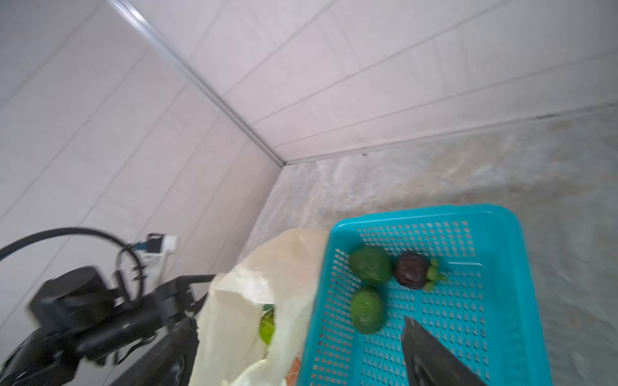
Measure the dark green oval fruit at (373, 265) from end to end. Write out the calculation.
Real span ≈ 7.3 cm
Opposite edges: (349, 261), (391, 268)
Span in pixels = √((391 − 349)² + (268 − 261)²) = 43 px
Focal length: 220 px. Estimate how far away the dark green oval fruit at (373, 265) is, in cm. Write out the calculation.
Distance from the camera = focal length × real span / span in pixels = 220 × 7.3 / 43 = 37.3 cm
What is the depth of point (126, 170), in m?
0.627
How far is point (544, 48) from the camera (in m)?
0.314
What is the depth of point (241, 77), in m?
0.637
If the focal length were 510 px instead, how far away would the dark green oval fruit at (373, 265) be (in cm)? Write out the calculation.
Distance from the camera = focal length × real span / span in pixels = 510 × 7.3 / 43 = 86.6 cm
